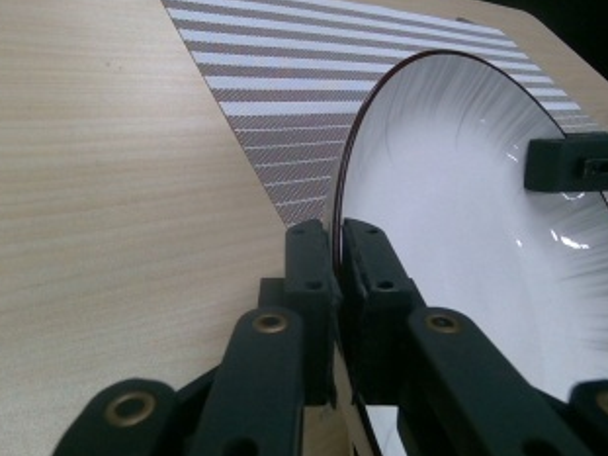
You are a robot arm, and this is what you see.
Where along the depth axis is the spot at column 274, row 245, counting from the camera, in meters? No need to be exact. 0.20 meters
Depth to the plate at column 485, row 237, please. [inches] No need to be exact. 8 inches
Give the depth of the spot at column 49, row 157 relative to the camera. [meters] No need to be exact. 0.17 meters
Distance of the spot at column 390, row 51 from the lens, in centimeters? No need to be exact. 37 centimeters
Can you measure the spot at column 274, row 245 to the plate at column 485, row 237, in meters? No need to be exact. 0.10 meters
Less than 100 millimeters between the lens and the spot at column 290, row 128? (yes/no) No
